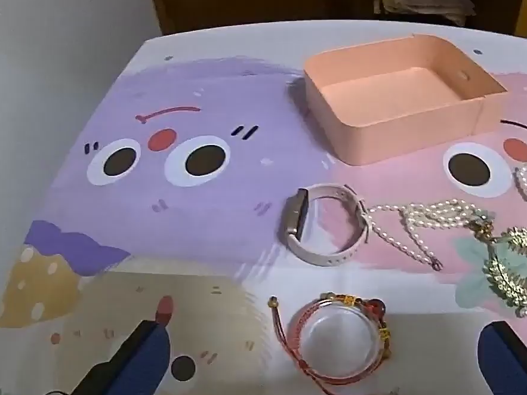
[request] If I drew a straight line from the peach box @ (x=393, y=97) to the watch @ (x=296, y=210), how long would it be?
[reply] About 0.183m.
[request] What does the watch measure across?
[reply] About 0.067m.
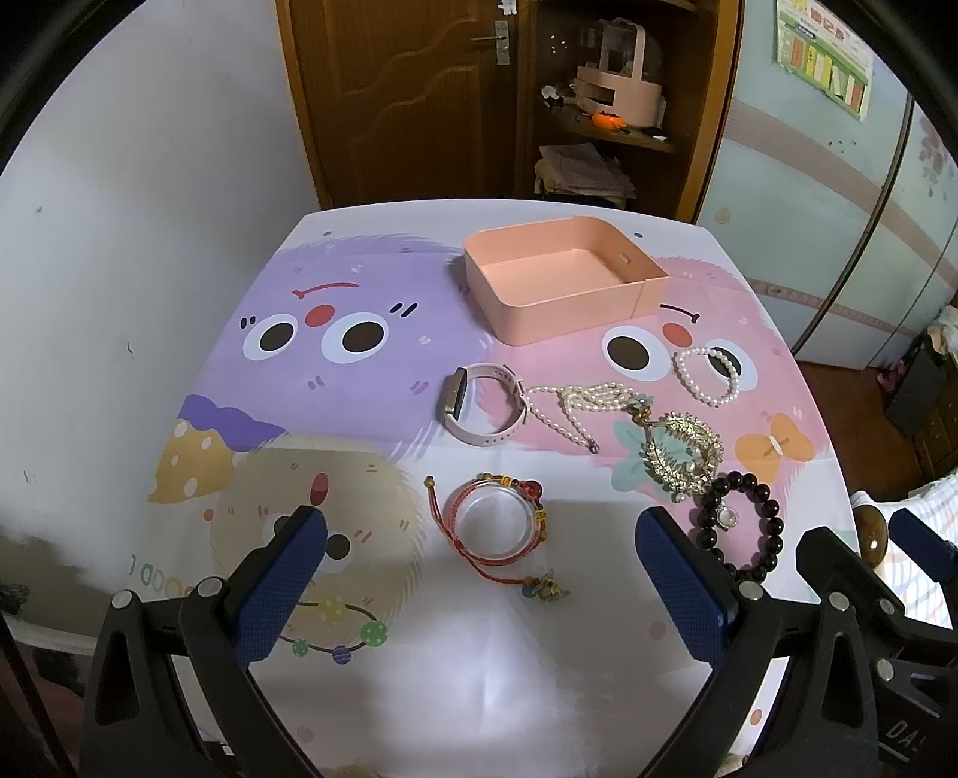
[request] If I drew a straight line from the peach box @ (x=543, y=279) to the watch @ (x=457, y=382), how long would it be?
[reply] About 0.171m.
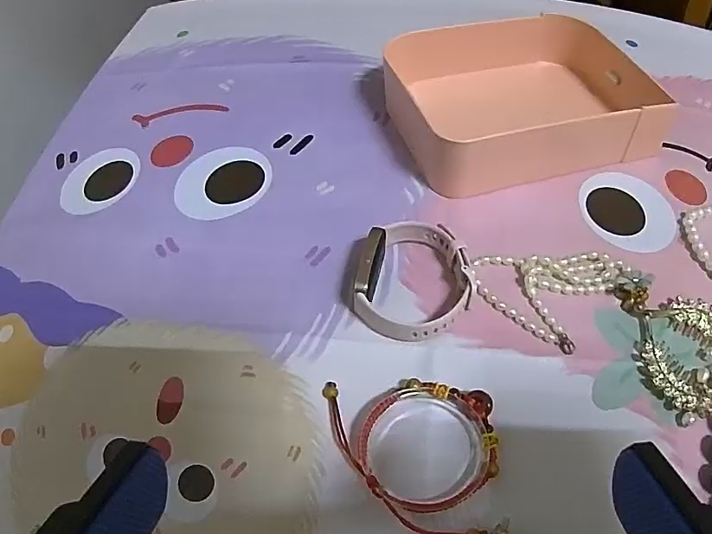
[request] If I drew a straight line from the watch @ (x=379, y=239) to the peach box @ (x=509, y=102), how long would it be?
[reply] About 0.170m.
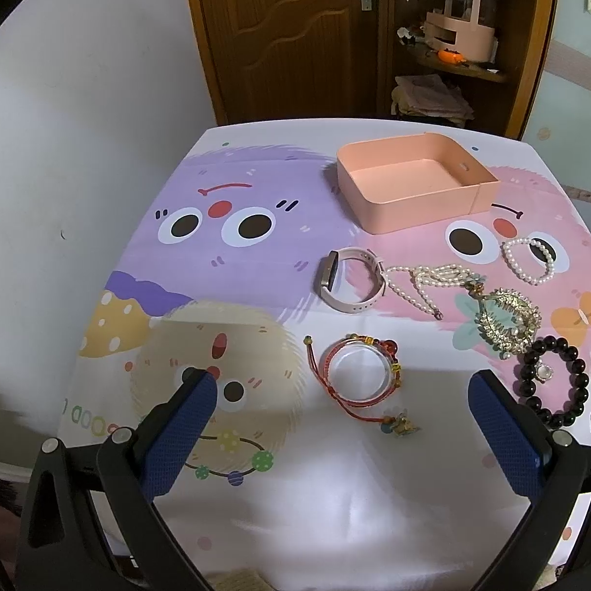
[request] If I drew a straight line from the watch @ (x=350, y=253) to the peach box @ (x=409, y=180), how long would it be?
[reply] About 0.160m.
